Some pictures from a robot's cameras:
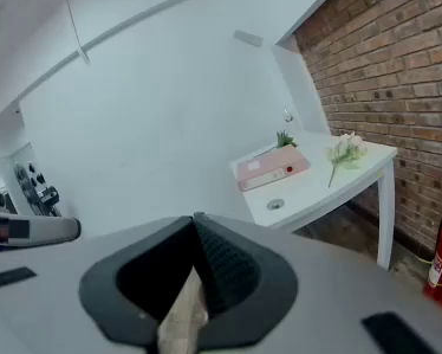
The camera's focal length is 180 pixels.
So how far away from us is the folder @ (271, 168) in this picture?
0.80 meters.
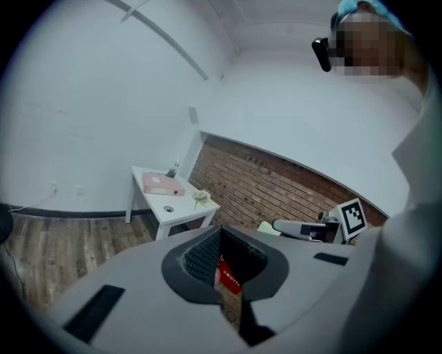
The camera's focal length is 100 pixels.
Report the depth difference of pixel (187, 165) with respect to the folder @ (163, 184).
0.67 meters.
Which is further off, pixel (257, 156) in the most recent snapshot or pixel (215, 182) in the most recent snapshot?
Pixel (215, 182) in the most recent snapshot.
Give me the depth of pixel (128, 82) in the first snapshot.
1.15 meters.
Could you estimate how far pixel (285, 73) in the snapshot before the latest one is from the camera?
1.13 meters.
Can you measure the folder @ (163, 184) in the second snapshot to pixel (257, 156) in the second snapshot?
0.96 meters.
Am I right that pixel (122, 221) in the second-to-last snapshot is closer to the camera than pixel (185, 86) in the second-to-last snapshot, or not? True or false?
False.
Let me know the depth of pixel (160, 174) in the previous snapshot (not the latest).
1.40 meters.
